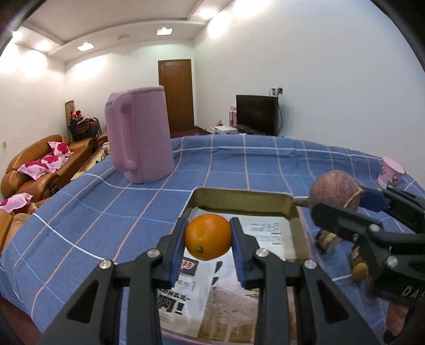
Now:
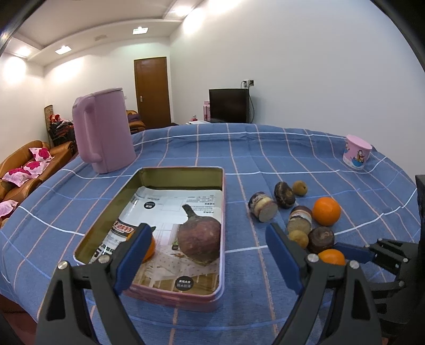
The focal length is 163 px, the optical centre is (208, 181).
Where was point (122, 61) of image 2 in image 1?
[145, 61]
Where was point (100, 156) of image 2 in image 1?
[135, 164]
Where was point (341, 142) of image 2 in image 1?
[376, 163]
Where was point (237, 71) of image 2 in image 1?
[265, 78]
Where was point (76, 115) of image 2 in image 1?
[110, 114]
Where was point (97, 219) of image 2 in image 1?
hidden
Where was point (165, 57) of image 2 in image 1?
[189, 60]
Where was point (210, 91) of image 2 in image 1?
[237, 96]
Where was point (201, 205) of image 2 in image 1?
[267, 234]
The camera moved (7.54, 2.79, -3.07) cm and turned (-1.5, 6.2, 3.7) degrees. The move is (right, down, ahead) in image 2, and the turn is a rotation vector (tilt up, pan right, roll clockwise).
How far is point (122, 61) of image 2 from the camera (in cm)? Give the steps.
In image 1: (145, 61)
Lens distortion: too large to triangulate
Depth ≈ 282.1 cm
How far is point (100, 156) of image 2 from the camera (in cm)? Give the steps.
In image 1: (135, 164)
Lens distortion: too large to triangulate
Depth ≈ 34.0 cm
